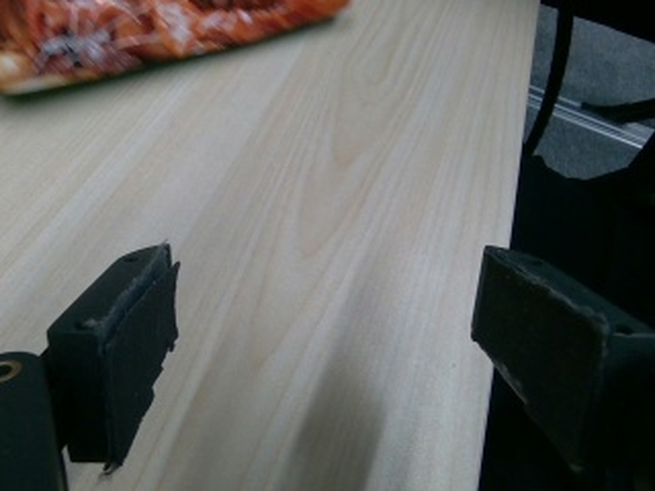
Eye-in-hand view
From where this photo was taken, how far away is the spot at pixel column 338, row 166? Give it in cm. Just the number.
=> 17.3
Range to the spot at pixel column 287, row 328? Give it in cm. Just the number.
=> 13.7
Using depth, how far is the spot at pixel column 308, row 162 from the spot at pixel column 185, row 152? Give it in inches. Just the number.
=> 1.8
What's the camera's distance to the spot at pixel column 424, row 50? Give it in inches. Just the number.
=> 8.7
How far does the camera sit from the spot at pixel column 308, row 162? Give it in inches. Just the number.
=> 6.7
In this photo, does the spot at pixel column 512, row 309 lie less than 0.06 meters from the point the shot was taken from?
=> No
